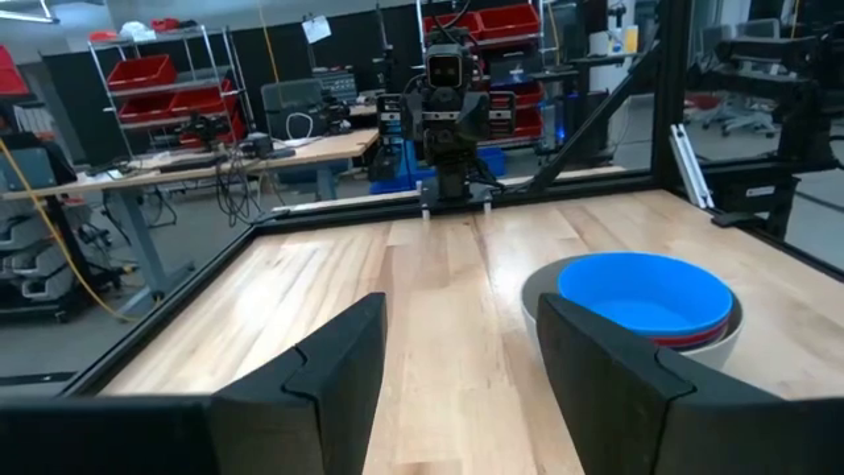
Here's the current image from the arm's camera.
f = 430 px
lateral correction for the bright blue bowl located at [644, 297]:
right
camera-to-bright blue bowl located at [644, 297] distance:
365 millimetres
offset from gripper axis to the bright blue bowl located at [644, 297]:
177 millimetres to the right and 114 millimetres down
